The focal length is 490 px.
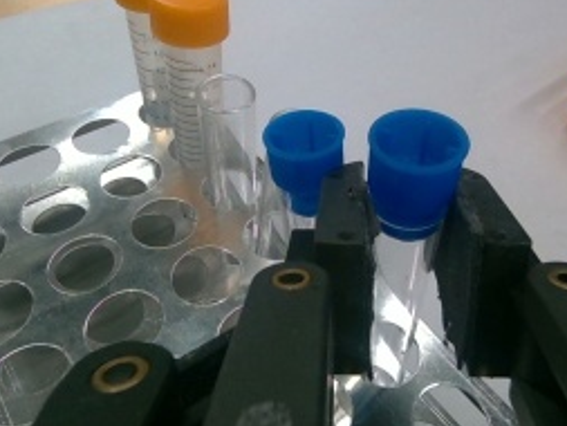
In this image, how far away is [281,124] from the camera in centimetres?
10.6

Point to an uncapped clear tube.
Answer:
(227, 128)

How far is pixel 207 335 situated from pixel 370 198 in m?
0.060

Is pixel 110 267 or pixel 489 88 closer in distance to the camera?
pixel 110 267

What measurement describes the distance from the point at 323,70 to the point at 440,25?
0.386ft

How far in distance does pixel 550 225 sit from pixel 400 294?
18.4cm

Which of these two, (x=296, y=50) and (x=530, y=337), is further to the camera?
(x=296, y=50)

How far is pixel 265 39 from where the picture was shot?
35.4 centimetres

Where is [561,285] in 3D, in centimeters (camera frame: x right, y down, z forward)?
(4.1, 1.1, 6.7)

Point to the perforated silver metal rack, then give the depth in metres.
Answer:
[41, 274], 0.140 metres

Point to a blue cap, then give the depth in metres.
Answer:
(415, 169), 0.083 metres

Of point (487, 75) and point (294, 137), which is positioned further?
point (487, 75)

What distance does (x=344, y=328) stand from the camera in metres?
0.083

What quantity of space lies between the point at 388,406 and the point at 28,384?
3.29 inches

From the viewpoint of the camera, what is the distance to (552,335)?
0.061 m

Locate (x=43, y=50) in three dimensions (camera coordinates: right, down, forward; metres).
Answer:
(-0.157, -0.108, 0.341)

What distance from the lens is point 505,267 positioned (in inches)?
2.95

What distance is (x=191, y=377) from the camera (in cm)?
7.2

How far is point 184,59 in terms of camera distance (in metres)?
0.138

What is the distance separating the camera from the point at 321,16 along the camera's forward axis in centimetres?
37.8
